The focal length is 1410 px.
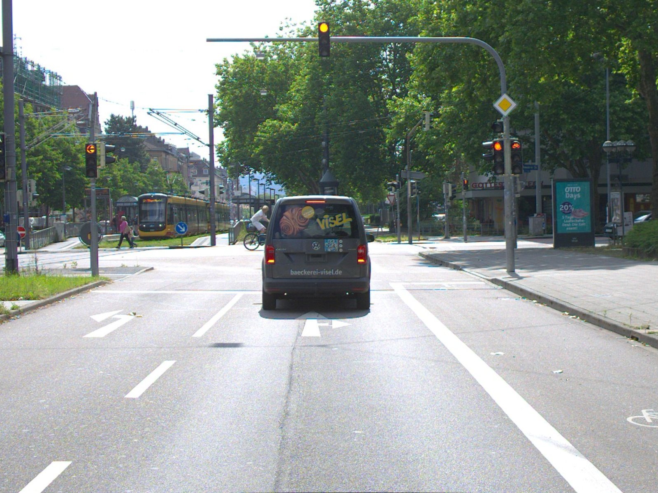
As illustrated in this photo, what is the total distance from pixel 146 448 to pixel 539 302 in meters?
16.1

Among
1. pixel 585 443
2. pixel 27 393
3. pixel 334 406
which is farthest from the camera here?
pixel 27 393

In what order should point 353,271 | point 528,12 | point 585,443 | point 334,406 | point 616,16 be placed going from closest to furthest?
point 585,443
point 334,406
point 353,271
point 528,12
point 616,16

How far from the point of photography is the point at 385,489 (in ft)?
26.1

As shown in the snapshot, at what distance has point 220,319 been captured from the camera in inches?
811

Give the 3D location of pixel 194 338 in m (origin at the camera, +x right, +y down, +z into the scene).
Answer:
(-1.67, 1.14, 17.54)

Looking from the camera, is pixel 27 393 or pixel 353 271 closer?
pixel 27 393

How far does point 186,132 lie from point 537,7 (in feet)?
109

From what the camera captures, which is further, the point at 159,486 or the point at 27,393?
the point at 27,393

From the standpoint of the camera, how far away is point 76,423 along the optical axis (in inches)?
407

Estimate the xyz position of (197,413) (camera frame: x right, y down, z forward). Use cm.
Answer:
(-101, 128, 1087)

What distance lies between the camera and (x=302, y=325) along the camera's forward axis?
1950 centimetres

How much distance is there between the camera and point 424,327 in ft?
62.7

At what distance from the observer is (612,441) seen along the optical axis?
9742 millimetres

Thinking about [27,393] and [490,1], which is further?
[490,1]

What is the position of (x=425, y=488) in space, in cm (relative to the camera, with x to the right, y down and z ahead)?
(55, 137, 803)

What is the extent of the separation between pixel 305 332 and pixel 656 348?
463cm

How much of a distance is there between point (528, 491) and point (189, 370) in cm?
647

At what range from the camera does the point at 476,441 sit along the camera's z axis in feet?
31.4

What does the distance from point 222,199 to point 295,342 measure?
57789 mm

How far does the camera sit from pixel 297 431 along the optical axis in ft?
32.6

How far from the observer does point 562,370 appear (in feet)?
45.5

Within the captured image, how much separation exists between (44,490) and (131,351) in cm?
800
